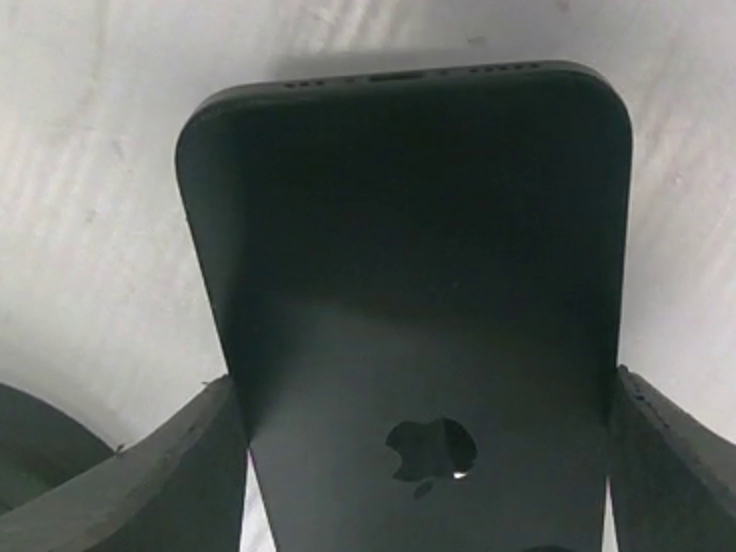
Q1. What depth would a depth sensor at the camera report for the black phone at (417,333)? Report lengths in m.
A1. 0.139

Q2. Depth of point (13,187) from the viewer? Report lengths in m.
A2. 0.163

Q3. Any idea how far point (399,473) is from point (9,489)? Report lengths in m.
A3. 0.085

